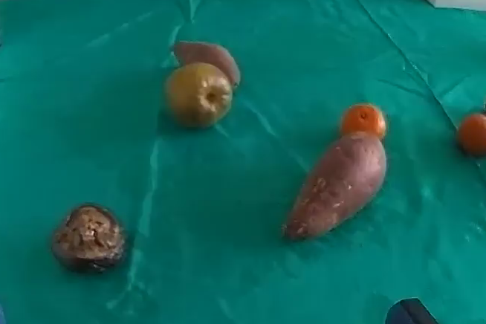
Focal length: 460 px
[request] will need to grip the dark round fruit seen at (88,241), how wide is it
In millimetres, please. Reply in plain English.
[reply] The estimated width of the dark round fruit seen at (88,241) is 37 mm.
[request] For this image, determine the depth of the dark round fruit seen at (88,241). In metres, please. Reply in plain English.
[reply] Seen from the camera, the dark round fruit seen at (88,241) lies at a depth of 0.229 m.
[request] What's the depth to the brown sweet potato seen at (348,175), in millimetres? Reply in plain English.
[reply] The estimated depth of the brown sweet potato seen at (348,175) from the camera is 240 mm.
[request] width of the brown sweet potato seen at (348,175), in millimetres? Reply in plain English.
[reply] A gripper closing on the brown sweet potato seen at (348,175) needs an opening of about 34 mm.
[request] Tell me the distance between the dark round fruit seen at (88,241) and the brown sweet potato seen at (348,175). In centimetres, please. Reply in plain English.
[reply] The vector from the dark round fruit seen at (88,241) to the brown sweet potato seen at (348,175) has a length of 14.3 cm.
